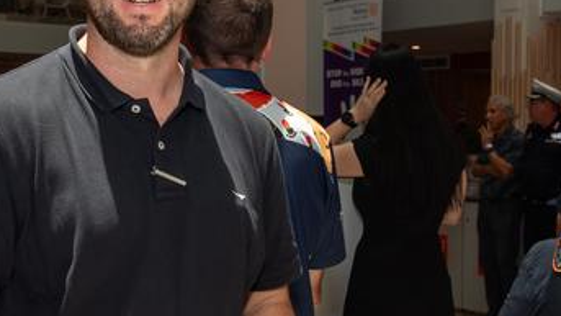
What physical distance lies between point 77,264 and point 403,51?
1880mm

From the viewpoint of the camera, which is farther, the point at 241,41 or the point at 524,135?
the point at 524,135

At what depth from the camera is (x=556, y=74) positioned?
29.1 feet

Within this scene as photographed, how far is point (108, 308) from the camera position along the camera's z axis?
1.08 m

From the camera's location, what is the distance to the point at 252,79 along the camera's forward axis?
6.64 feet

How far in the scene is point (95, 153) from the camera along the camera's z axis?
3.61ft

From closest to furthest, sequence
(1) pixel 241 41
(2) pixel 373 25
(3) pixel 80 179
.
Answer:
(3) pixel 80 179
(1) pixel 241 41
(2) pixel 373 25

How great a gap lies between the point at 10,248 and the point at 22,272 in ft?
0.13

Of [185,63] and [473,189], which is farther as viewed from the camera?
[473,189]

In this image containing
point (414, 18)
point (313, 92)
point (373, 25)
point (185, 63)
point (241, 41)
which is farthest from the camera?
point (414, 18)

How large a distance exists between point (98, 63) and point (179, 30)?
0.12m

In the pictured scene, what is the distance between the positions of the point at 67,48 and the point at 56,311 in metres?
0.37

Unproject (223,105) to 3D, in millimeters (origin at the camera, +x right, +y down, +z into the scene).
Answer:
(-88, -81, 1298)

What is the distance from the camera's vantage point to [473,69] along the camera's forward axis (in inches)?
582

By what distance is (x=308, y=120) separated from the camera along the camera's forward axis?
210 centimetres

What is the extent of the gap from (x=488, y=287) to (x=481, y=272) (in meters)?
0.34

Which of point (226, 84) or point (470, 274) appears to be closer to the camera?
point (226, 84)

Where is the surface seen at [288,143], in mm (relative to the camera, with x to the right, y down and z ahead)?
(20, -35, 1990)

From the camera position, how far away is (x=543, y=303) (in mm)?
1428

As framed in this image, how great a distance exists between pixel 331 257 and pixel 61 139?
45.3 inches

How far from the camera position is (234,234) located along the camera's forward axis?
1.18 m

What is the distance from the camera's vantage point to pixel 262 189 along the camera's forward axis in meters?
1.29

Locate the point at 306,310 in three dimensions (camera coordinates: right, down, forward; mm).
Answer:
(56, 323, 1793)
